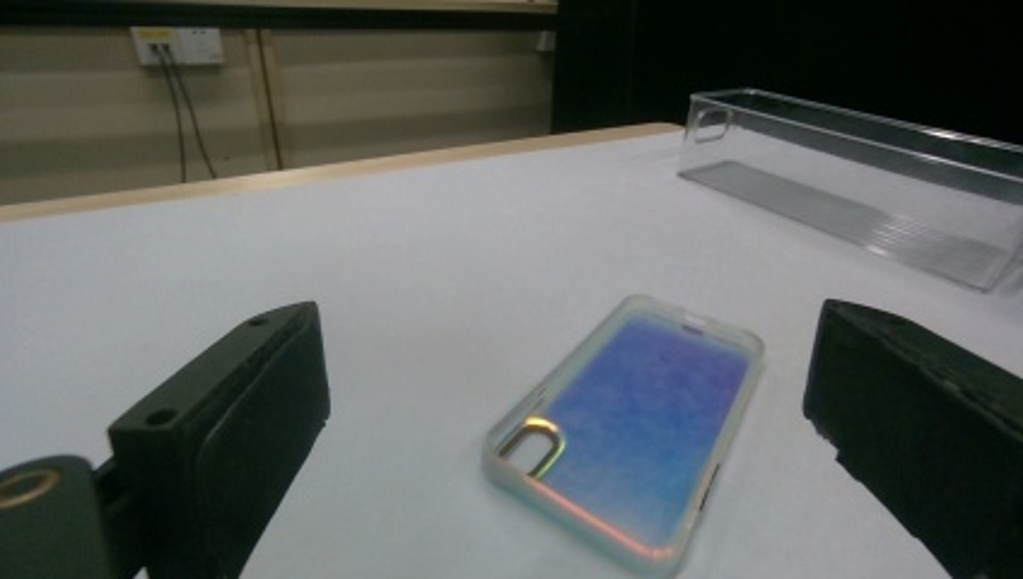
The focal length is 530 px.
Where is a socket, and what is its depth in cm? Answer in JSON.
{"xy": [194, 42], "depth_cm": 118.6}
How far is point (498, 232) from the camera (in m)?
0.364
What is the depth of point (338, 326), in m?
0.260
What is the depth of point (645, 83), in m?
1.379
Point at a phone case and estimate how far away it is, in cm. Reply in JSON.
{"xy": [606, 449], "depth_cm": 20.3}
